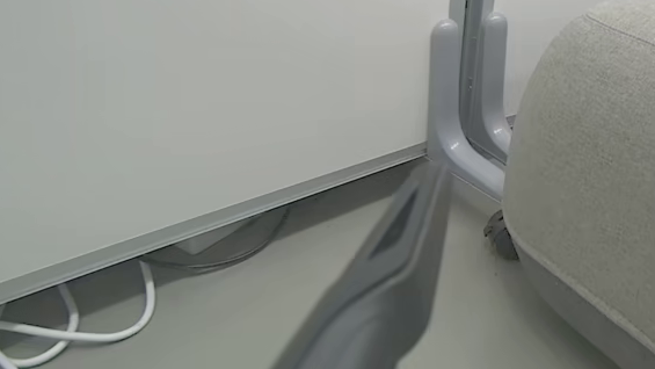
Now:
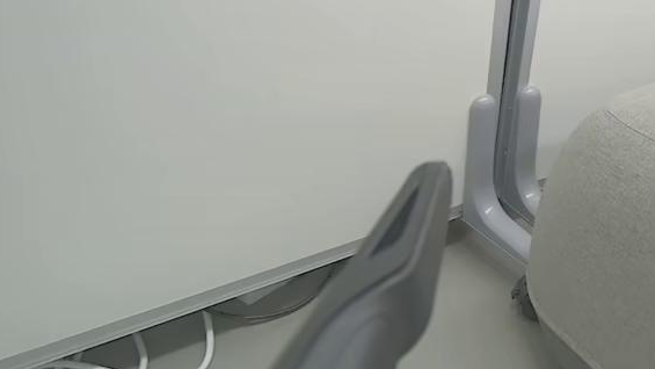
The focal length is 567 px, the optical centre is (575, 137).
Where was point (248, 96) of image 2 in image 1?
[176, 8]
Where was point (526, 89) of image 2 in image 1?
[492, 16]
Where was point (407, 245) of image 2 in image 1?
on the gripper
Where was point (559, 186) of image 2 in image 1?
[537, 101]
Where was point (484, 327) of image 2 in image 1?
[455, 268]
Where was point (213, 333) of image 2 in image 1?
[153, 284]
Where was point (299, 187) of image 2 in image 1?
[242, 118]
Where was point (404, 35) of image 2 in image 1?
out of view
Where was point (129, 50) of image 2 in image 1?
out of view
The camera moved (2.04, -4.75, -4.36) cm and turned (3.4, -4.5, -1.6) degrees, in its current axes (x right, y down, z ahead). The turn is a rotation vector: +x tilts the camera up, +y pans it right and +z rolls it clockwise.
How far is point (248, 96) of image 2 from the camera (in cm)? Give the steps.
Same point in image 1: (176, 8)
Lens distortion: too large to triangulate
Depth by eye ≈ 52.7 cm
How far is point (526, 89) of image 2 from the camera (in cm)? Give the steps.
Same point in image 1: (492, 16)
Lens distortion: small
Corrected for the turn = (492, 16) rotated by (-3.4, 4.5, 1.6) degrees = (541, 50)
Parallax in y = 50 - 89 = -39 px
Pixels from centre = 50 - 137 = -87 px
Depth = (focal length · move down - pixels from centre · move ahead) / parallax = (567 · (-4.75) - (-87) · (-4.36)) / (-39) = (-2693.25 - 379.32) / (-39) = -3072.57 / (-39) = 78.8 cm
